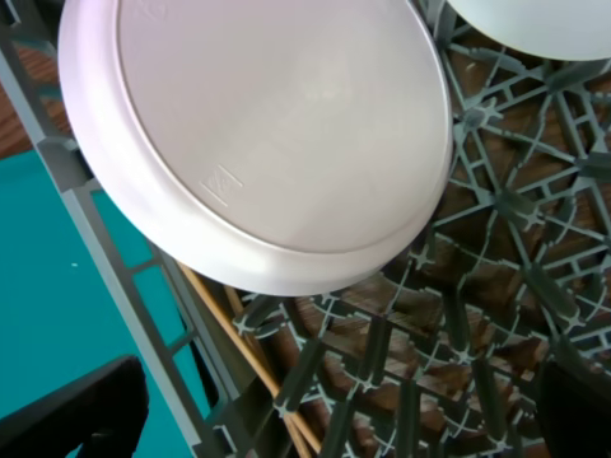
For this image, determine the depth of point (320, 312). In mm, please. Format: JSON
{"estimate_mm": 309}
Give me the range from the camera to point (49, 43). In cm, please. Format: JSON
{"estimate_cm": 25.8}
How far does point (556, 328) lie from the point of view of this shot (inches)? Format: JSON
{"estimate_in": 10.1}
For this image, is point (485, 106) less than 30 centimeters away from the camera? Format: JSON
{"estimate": true}
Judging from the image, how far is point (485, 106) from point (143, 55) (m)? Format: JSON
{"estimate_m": 0.192}
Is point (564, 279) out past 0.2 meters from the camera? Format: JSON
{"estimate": true}
